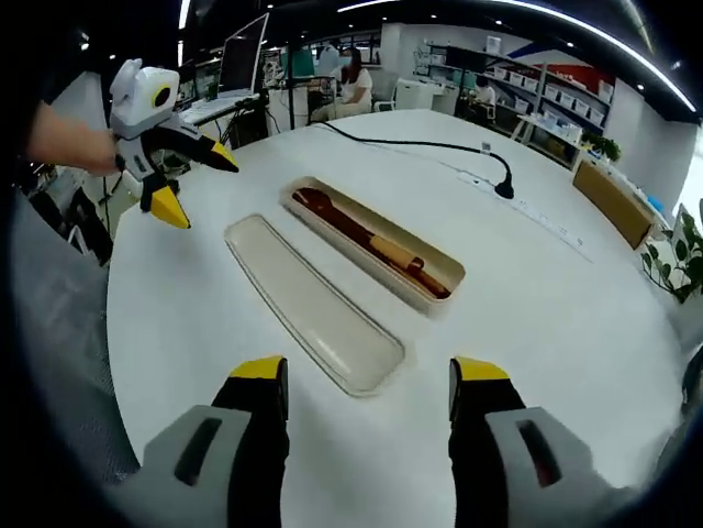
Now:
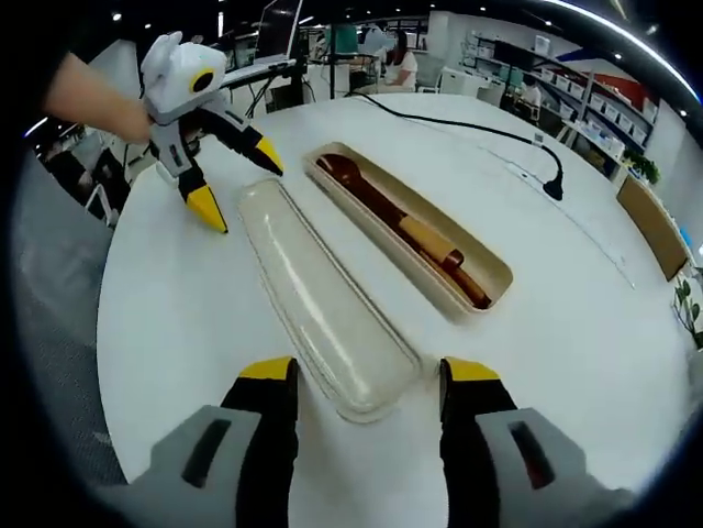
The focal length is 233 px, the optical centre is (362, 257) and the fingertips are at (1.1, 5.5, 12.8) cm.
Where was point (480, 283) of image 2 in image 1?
[439, 280]
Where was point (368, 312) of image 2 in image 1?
[354, 314]
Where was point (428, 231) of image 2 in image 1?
[393, 246]
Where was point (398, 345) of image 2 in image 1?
[382, 335]
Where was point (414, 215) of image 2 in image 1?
[380, 234]
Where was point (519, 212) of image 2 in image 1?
[471, 216]
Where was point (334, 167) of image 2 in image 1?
[309, 200]
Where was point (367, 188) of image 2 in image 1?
[339, 216]
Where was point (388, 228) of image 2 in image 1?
[359, 246]
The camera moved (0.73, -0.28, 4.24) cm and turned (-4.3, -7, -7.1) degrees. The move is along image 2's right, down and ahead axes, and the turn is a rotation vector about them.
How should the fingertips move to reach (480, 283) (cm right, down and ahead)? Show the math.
Match in image 1: (439, 280)
Lens distortion: too large to triangulate
Depth by eye ≈ 14.4 cm
Right of the camera ≈ 8.0 cm
Down from the camera ≈ 1.8 cm
Offset = (right, down, depth) − fingertips = (8.0, 1.8, 14.4) − (1.1, 5.5, 12.8) = (6.9, -3.7, 1.6) cm
If I closed now, would that point be between the fingertips? no
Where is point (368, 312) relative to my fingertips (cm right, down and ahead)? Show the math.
Match in image 1: (354, 314)
Lens distortion: small
With the camera's turn undone = (354, 314) rotated by (4.3, 7, 7.1) degrees = (377, 296)
Shift in y = 296 − 312 = -16 px
Pixels from centre = 296 − 257 = 39 px
Depth = (focal length × move down − pixels from centre × move ahead) / shift = (233 × (-0.28) − 39 × 4.24) / (-16) = (-65.24 − 165.36) / (-16) = -230.6 / (-16) = 14.4 cm
Right of the camera = (x − centre x) × depth / focal length = (368 − 362) × 14.4 / 233 = 0.4 cm
Down from the camera = (y − centre y) × depth / focal length = (312 − 257) × 14.4 / 233 = 3.4 cm
Offset = (right, down, depth) − fingertips = (0.4, 3.4, 14.4) − (1.1, 5.5, 12.8) = (-0.7, -2.1, 1.6) cm
If I closed now, would that point be between the fingertips? no
